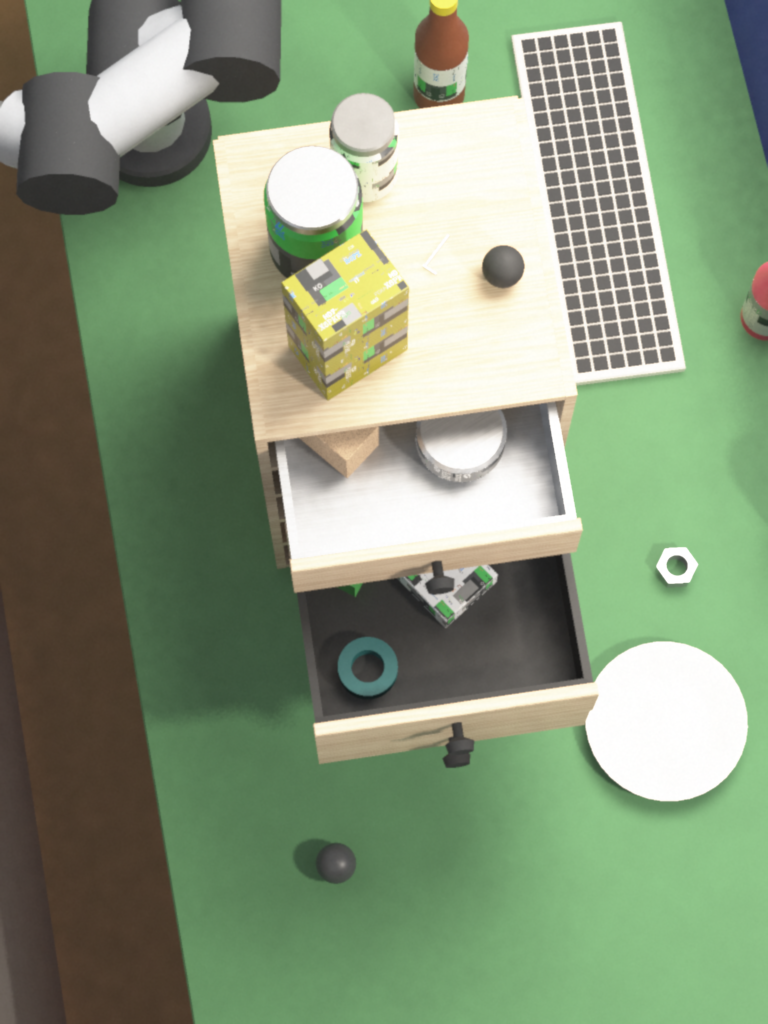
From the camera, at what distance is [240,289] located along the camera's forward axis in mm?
2173

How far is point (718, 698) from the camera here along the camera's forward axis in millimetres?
2515

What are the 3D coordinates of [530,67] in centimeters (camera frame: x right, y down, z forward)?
(17.0, -51.6, 272.2)

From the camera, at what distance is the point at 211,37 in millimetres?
2418

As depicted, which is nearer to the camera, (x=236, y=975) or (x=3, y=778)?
(x=236, y=975)

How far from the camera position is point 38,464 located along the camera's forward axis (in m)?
3.364

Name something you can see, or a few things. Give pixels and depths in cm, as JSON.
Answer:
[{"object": "jar", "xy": [310, 206], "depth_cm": 205.1}, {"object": "plate", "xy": [667, 721], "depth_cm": 251.6}]

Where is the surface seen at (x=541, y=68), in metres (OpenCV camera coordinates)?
(0.183, -0.515, 2.722)

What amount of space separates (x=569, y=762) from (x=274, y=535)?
15.82 inches

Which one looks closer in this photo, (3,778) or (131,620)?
(131,620)

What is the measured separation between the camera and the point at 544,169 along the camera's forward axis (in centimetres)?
268.3

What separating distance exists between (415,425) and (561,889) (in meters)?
0.560

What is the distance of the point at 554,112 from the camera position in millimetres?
2703

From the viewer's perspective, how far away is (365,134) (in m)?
2.095

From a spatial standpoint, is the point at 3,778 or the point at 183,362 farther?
the point at 3,778

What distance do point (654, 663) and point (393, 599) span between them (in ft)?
1.274

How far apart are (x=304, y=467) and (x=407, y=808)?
1.523 ft

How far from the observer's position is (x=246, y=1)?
7.978ft
